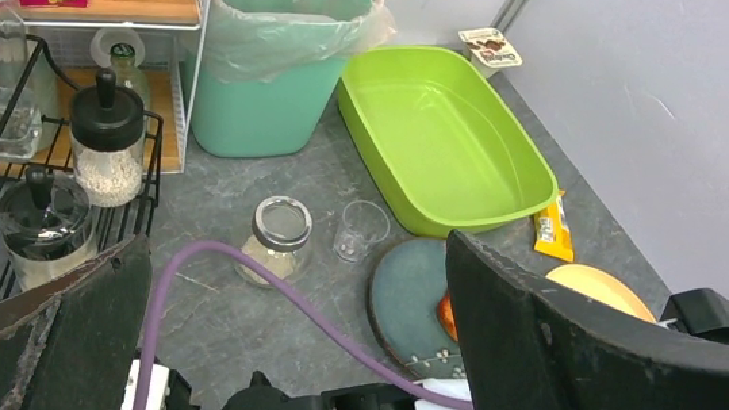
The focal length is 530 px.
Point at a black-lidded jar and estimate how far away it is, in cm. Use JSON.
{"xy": [108, 123], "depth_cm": 44.0}
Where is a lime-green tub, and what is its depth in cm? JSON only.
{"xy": [451, 160], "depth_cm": 89.0}
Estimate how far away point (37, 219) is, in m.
0.37
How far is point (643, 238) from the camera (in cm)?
91.2
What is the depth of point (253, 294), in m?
0.66
